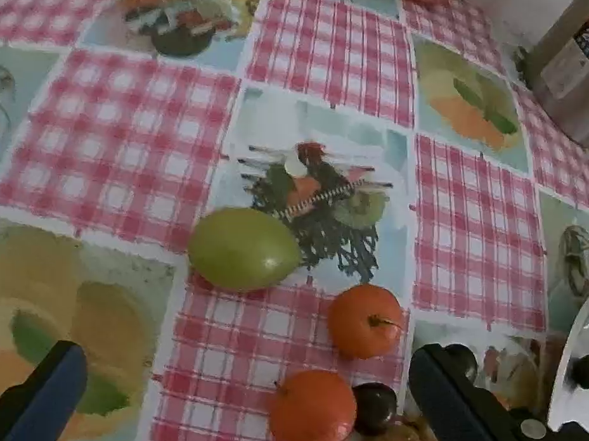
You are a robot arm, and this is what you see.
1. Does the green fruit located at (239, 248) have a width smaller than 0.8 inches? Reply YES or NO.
NO
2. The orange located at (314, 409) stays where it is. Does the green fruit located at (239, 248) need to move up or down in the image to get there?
down
